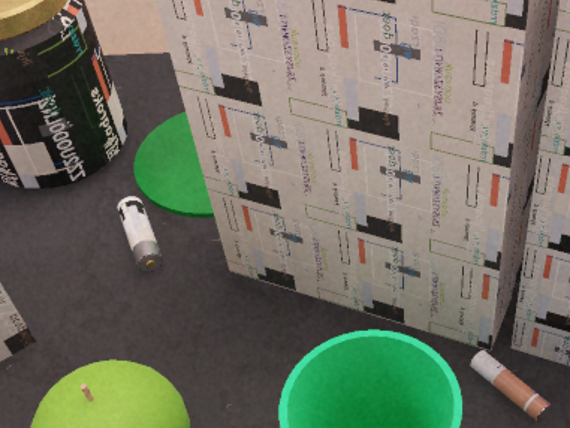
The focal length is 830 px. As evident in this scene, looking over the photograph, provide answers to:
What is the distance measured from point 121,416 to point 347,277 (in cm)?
13.5

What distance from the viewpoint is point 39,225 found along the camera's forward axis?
1.703ft

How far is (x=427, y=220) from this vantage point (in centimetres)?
36.7

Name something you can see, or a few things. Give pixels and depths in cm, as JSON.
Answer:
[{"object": "cup", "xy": [370, 427], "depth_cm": 36.9}, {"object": "battery", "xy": [510, 385], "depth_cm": 38.8}, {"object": "box", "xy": [362, 72], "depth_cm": 32.6}]

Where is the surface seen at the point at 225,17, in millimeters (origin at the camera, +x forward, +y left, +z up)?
(341, 23, 78)

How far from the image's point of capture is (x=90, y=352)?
0.448 meters

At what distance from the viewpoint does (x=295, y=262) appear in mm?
438

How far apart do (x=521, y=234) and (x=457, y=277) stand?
0.046 metres

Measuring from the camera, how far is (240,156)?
1.305ft

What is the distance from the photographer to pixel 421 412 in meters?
0.346

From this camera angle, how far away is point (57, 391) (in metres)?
0.364

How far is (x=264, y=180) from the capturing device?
402 millimetres

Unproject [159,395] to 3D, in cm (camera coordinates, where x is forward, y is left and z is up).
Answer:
(36.2, 5.3, -7.8)
